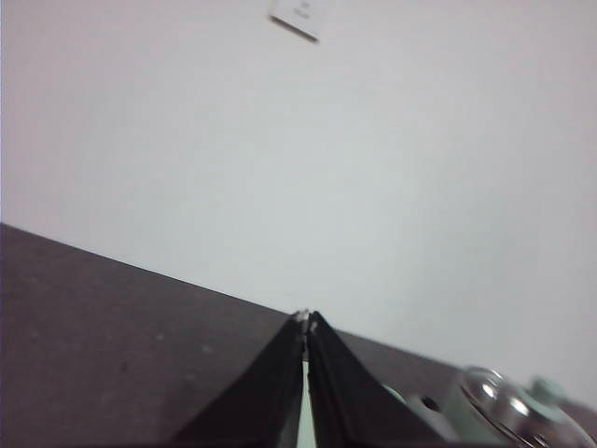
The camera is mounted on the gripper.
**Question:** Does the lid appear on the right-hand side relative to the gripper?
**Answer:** Yes

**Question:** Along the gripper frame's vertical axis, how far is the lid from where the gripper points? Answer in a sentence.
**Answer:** That's 26.0 cm down, gripper frame.

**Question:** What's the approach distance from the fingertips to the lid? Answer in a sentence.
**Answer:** The lid is 23.0 cm ahead.

